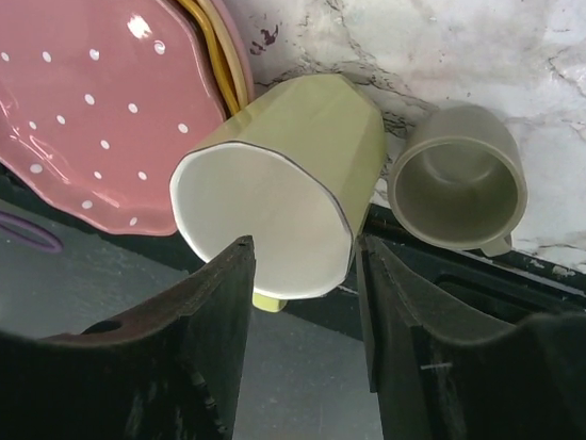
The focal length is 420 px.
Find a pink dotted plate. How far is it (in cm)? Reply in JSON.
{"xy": [99, 95], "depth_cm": 25.0}
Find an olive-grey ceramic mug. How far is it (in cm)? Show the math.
Position in the image: (456, 189)
Opposite edges: (444, 246), (478, 106)
Size in the image = √((478 − 444)² + (246 − 106)²) = 144 px
Real size ≈ 7.8 cm
Depth = focal length × real size ÷ size in the image = 420 × 7.8 ÷ 144 = 22.8 cm
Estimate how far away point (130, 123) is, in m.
0.26
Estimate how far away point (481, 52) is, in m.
0.22
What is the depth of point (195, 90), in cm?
22.5
